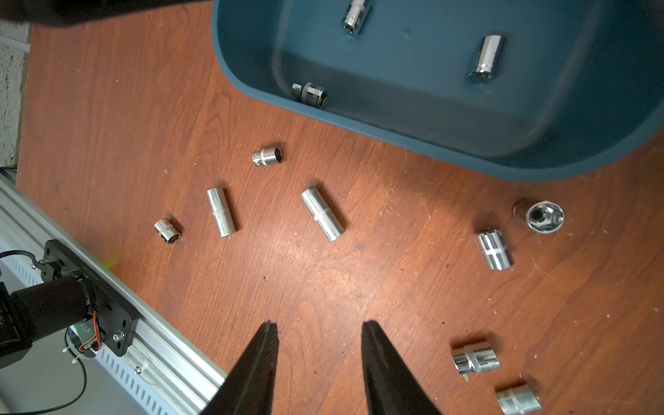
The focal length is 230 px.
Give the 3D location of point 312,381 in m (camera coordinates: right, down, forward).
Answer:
(-0.012, 0.165, 0.234)

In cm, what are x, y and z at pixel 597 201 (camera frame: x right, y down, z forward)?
(17.9, -0.2, 15.2)

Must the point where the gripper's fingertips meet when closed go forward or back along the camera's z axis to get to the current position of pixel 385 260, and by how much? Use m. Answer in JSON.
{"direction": "forward", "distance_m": 0.105}

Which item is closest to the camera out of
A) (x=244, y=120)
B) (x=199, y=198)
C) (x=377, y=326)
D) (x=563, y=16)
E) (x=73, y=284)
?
(x=377, y=326)

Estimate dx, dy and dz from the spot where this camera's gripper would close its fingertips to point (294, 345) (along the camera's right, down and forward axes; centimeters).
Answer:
(-3.0, 8.2, 14.1)

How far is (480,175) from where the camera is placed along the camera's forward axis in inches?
6.73

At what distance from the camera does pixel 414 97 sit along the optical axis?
0.177m

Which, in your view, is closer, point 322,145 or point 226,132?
point 322,145

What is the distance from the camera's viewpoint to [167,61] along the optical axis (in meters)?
0.254

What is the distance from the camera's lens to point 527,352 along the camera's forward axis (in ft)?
0.567

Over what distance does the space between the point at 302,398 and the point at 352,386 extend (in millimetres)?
57

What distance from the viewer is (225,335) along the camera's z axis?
265 mm

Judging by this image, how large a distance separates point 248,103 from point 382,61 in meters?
0.130

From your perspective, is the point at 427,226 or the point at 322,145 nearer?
the point at 427,226

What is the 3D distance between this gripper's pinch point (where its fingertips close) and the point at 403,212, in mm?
124

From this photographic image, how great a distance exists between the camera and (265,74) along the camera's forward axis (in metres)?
0.201

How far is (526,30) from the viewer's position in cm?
15.3

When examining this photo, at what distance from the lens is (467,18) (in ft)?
0.534

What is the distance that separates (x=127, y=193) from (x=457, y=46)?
0.379 m

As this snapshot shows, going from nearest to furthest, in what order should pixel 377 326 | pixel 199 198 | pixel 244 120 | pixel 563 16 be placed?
1. pixel 377 326
2. pixel 563 16
3. pixel 244 120
4. pixel 199 198

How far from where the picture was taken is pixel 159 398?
30.7 centimetres

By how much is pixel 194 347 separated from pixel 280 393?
0.394 feet

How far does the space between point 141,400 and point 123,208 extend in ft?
0.819

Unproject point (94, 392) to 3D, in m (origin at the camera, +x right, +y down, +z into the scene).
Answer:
(-0.327, 0.250, 0.331)

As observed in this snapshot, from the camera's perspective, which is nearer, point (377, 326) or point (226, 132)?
point (377, 326)

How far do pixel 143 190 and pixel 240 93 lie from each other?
6.84 inches

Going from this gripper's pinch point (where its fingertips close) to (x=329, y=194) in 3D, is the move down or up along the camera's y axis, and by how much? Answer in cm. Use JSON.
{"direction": "up", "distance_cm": 6.0}
